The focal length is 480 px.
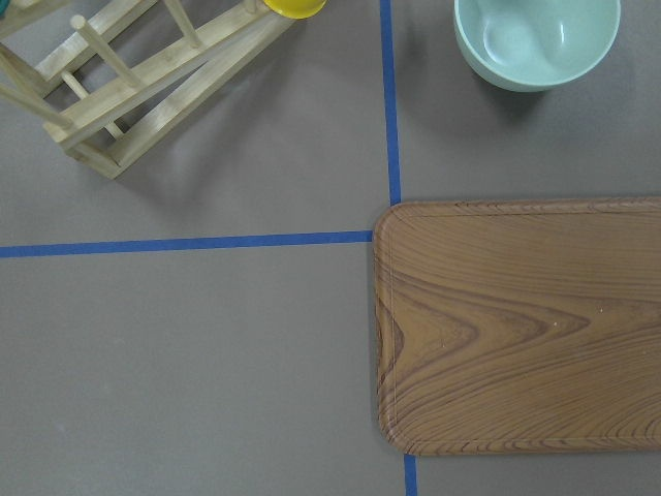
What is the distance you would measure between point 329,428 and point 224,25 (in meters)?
0.347

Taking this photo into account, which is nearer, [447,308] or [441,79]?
[447,308]

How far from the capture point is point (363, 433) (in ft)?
1.362

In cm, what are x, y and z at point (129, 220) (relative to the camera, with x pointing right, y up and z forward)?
(-18.2, 2.7, 43.4)

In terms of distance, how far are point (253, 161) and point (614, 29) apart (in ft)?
1.045

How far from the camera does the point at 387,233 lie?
16.54 inches

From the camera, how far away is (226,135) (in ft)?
1.443

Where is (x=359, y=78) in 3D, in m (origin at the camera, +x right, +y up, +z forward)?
(0.027, 0.159, 0.443)

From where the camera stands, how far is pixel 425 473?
41.2 cm

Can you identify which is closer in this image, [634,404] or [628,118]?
[634,404]

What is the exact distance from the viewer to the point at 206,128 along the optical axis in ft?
1.445

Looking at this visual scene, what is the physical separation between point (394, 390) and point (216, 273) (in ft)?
0.609

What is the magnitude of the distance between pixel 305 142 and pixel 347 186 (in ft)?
0.185

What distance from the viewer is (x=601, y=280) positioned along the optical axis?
415 mm

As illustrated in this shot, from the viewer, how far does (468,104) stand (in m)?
0.440

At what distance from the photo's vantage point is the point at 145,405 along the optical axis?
1.378 ft

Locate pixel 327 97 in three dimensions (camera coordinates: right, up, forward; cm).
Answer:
(-0.3, 14.1, 44.2)

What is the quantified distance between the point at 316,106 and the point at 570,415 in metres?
0.349

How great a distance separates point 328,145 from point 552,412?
30.2cm

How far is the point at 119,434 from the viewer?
0.418 m
